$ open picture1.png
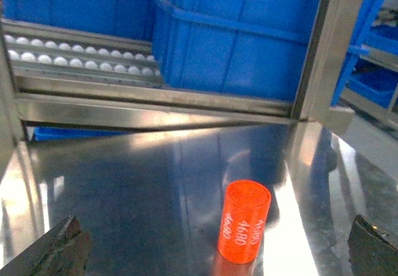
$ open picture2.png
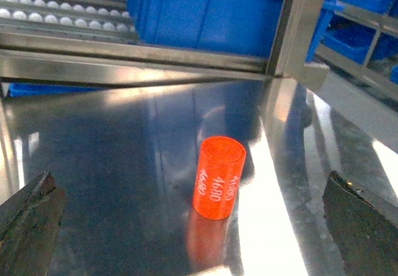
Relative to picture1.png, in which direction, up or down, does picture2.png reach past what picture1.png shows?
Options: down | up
down

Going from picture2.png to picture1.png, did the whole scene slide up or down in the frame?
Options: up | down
down

